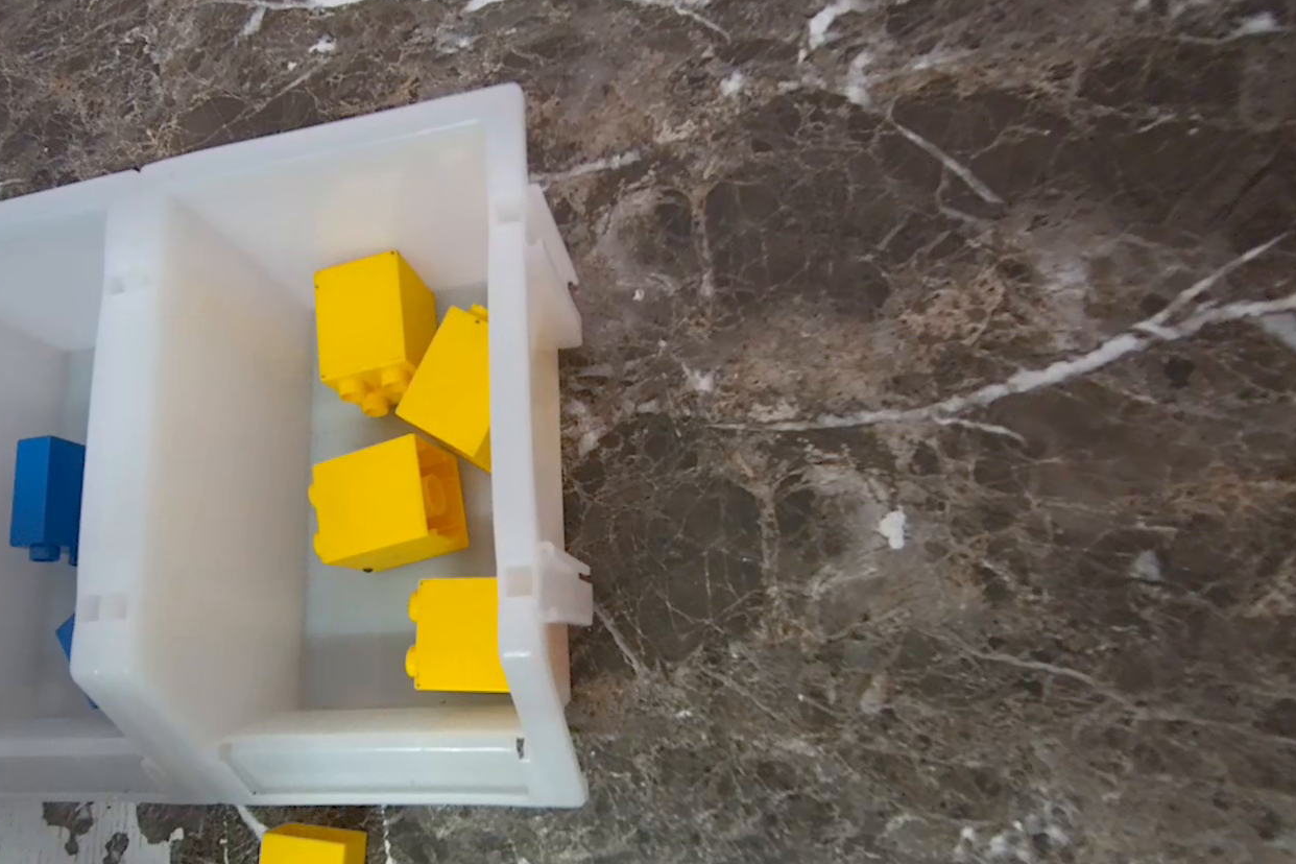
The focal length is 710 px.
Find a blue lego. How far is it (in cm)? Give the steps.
Pixel: (47, 458)
Opposite edges: (42, 561), (51, 436)
Size in the image = √((51 − 42)² + (561 − 436)²) = 125 px
Real size ≈ 4.4 cm
Depth = focal length × real size ÷ size in the image = 710 × 4.4 ÷ 125 = 25.0 cm
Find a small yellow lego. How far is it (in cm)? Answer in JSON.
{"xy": [375, 302], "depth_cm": 23.8}
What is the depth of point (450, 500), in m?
0.239
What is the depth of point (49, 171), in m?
0.335
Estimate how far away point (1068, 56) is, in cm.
23.1
